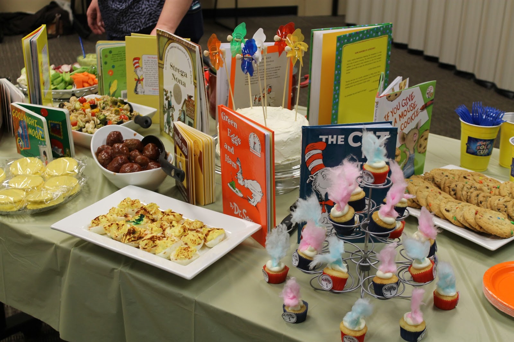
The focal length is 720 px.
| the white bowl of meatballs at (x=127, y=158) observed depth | 1.67 m |
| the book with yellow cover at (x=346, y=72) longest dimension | 0.26 m |
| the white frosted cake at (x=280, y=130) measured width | 0.19 m |
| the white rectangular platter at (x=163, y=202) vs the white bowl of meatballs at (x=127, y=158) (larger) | the white rectangular platter |
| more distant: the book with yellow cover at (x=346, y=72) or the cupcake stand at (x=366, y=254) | the book with yellow cover |
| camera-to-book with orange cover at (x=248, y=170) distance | 1.47 m |
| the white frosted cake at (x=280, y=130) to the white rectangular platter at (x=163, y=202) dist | 0.30 m |
